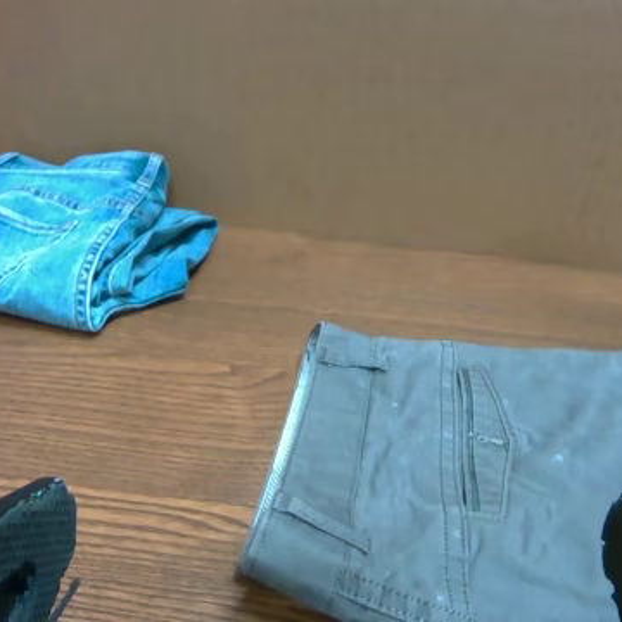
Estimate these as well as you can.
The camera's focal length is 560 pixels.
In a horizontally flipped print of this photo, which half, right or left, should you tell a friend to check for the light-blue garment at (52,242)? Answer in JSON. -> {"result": "right"}
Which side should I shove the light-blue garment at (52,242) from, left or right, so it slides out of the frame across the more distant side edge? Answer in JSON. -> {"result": "left"}
